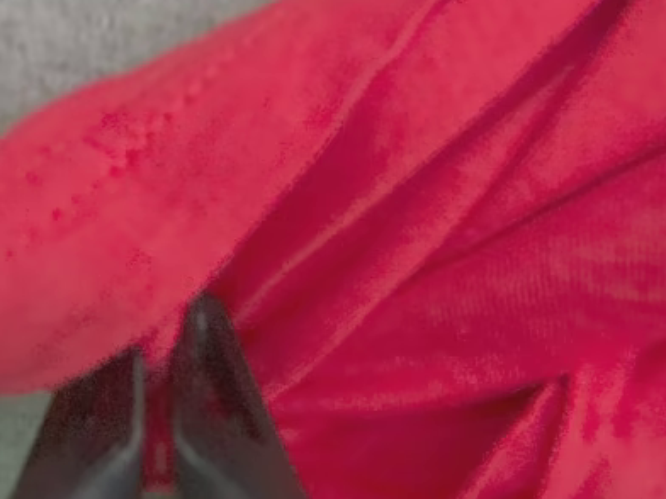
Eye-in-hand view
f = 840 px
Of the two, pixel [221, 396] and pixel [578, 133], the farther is pixel [578, 133].
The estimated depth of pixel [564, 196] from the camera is 115 mm.
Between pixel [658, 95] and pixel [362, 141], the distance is 37 mm.
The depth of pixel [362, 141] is 102 mm.
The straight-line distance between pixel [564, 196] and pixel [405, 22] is 33 mm.
